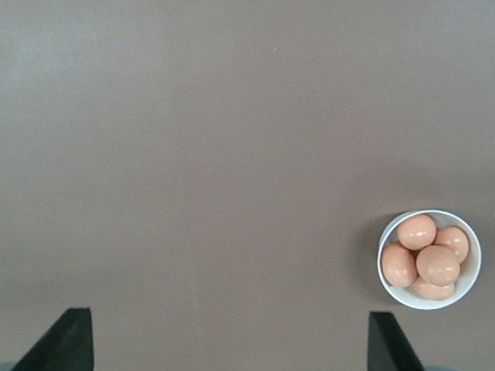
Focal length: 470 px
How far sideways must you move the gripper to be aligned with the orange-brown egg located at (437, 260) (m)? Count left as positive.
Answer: -0.20
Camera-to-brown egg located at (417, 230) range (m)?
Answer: 0.52
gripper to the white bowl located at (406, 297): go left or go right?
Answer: right
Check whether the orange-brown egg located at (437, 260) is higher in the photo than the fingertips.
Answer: yes
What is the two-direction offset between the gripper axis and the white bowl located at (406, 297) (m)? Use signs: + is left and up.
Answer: (-0.18, -0.15)
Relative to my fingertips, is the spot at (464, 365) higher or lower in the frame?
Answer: lower
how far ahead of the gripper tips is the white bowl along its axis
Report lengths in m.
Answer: 0.36
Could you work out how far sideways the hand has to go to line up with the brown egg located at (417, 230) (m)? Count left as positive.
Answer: -0.18
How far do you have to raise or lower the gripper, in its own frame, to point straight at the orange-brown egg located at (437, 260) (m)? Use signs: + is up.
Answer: -0.10
